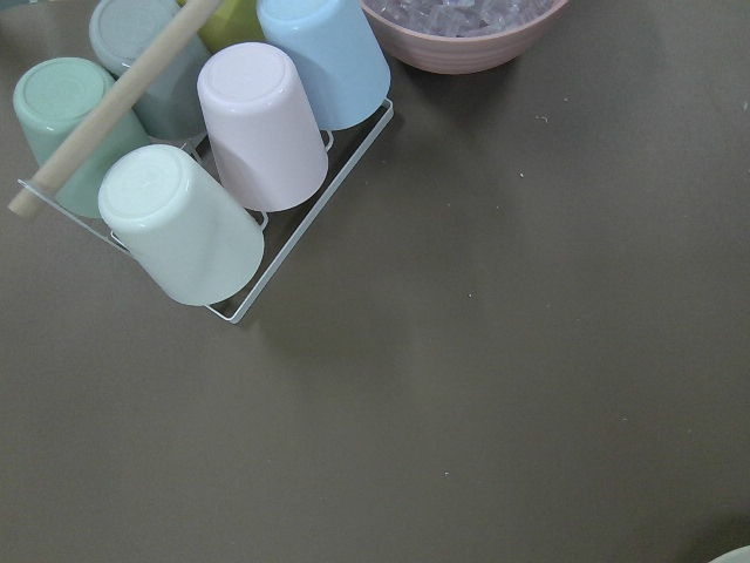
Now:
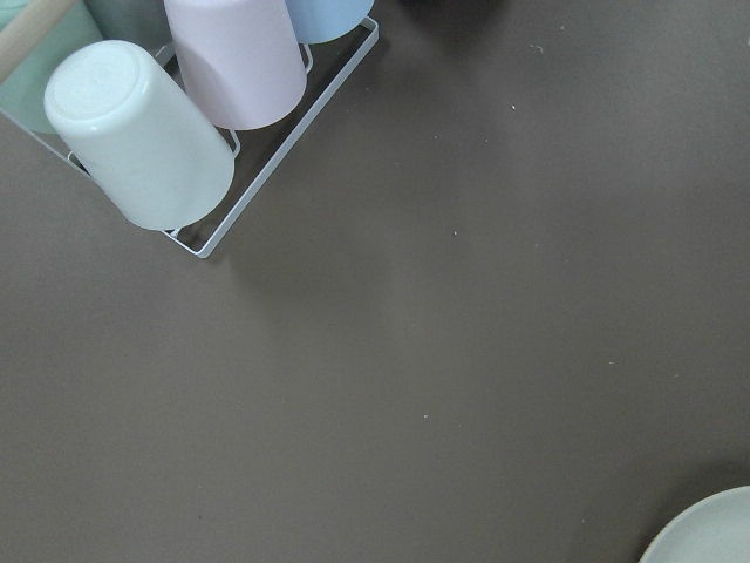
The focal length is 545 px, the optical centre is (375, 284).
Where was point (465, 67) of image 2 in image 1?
[475, 139]
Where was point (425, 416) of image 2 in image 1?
[446, 474]
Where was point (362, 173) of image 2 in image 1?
[381, 240]
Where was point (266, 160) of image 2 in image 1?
[292, 230]
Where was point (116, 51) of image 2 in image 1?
[162, 155]
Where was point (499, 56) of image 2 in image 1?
[507, 128]
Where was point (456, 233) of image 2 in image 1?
[471, 296]
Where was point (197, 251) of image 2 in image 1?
[229, 317]
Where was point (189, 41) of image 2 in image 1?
[223, 141]
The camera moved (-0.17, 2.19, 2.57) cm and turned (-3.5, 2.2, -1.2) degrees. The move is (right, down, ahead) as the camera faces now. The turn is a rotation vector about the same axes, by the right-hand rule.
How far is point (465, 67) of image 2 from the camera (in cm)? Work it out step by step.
Same point in image 1: (475, 139)
Lens distortion: small
Corrected for the turn = (475, 139) rotated by (3.5, -2.2, 1.2) degrees = (459, 106)
Parallax in y = 106 - 67 = 39 px
Pixels from centre = 106 - 284 = -178 px
Depth = (focal length * move down - pixels from centre * move ahead) / parallax = (545 * 2.19 - (-178) * 2.57) / 39 = (1193.55 - (-457.46)) / 39 = 1651.01 / 39 = 42.3 cm
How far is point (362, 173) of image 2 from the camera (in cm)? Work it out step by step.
Same point in image 1: (381, 240)
Lens distortion: small
Corrected for the turn = (381, 240) rotated by (3.5, -2.2, 1.2) degrees = (361, 206)
Parallax in y = 206 - 173 = 33 px
Pixels from centre = 206 - 284 = -78 px
Depth = (focal length * move down - pixels from centre * move ahead) / parallax = (545 * 2.19 - (-78) * 2.57) / 33 = (1193.55 - (-200.46)) / 33 = 1394.01 / 33 = 42.2 cm
